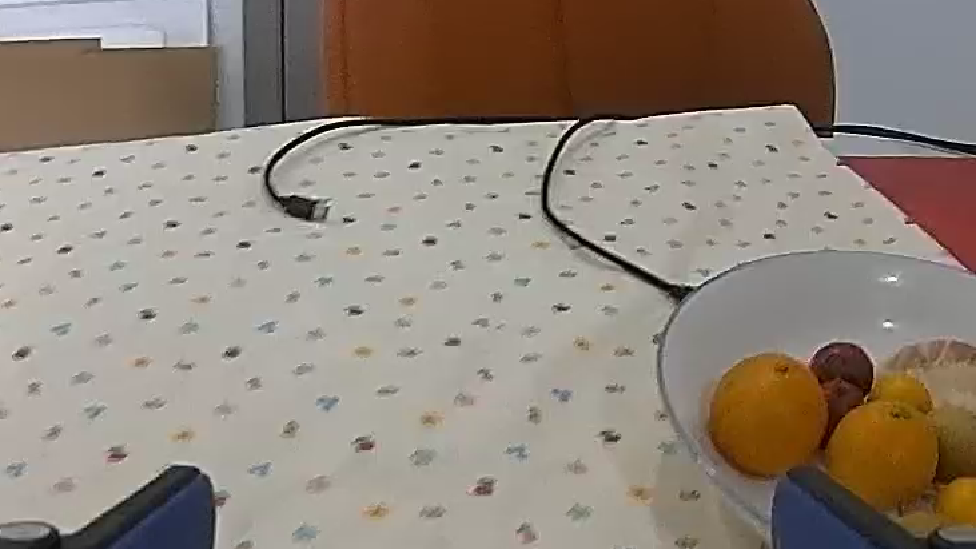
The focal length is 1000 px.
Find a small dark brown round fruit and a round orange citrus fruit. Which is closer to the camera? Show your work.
Small dark brown round fruit: at (839, 362), depth: about 35.2 cm
Round orange citrus fruit: at (764, 404), depth: about 31.5 cm
Compare the depths: 31.5 < 35.2
Closer to the camera: round orange citrus fruit
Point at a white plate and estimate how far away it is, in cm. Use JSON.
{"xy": [801, 301], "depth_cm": 38.9}
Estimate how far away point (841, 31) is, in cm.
143.6
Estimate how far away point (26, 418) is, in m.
0.331
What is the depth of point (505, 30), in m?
0.729
